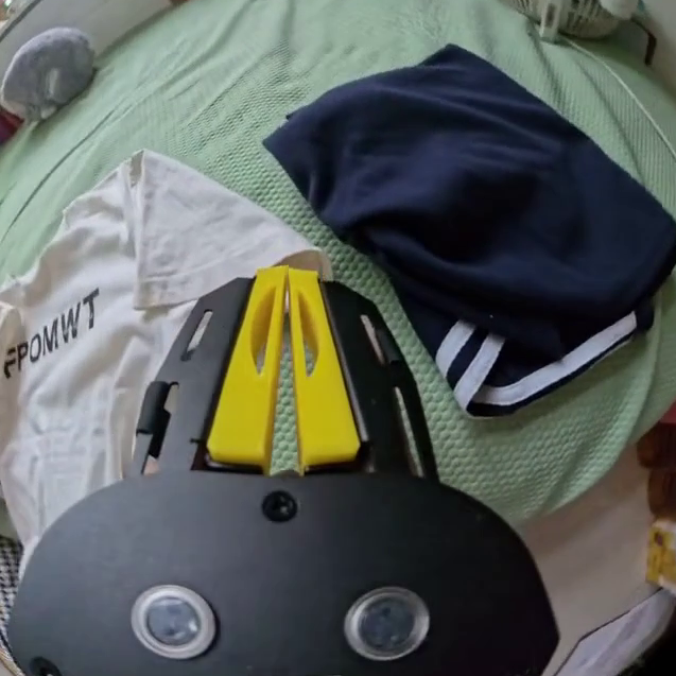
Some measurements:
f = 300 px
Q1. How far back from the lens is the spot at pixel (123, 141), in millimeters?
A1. about 314 mm

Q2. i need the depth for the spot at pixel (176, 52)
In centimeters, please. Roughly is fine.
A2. about 38 cm

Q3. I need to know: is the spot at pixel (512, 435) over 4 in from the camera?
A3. yes

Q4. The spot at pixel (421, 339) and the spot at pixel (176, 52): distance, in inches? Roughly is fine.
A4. about 29 in

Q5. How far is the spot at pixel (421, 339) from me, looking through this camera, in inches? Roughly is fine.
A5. about 8 in

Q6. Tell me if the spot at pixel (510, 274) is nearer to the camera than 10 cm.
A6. no

